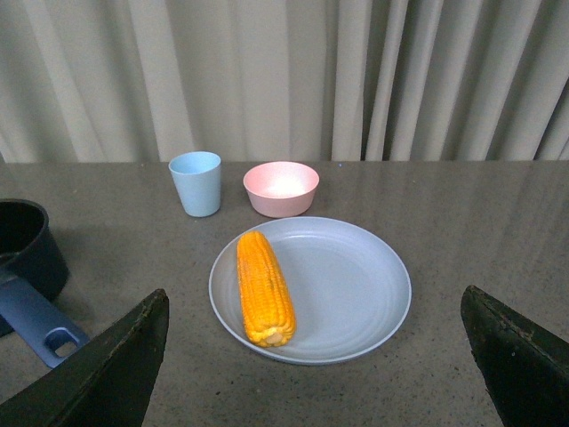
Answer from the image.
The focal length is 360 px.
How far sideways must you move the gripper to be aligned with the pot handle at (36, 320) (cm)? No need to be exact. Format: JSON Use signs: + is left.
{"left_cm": 20}
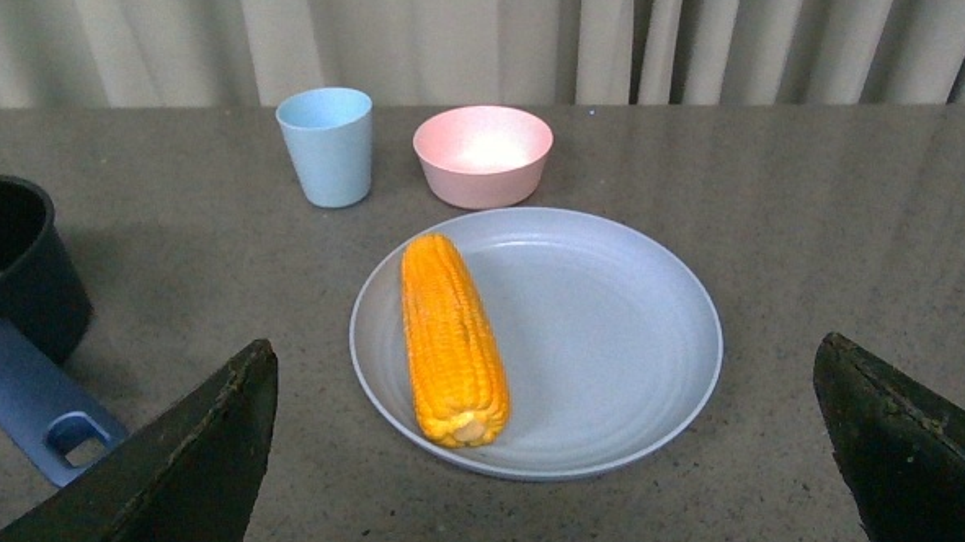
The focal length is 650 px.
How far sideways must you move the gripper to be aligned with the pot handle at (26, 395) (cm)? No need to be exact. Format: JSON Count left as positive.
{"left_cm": 21}
